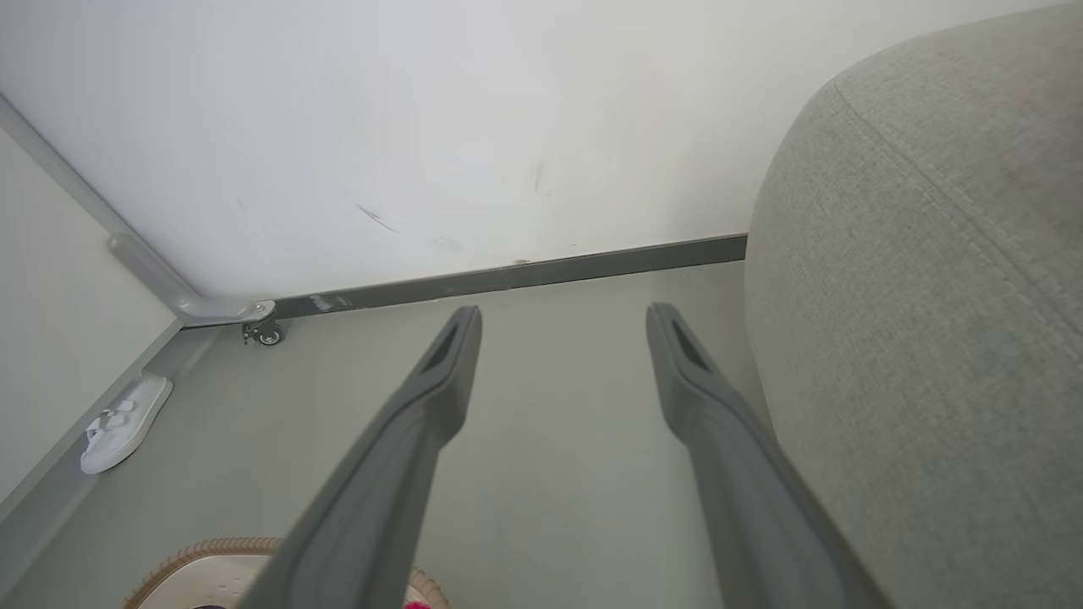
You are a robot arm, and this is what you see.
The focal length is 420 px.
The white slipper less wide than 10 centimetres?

yes

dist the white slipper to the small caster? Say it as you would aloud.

twenty-five centimetres

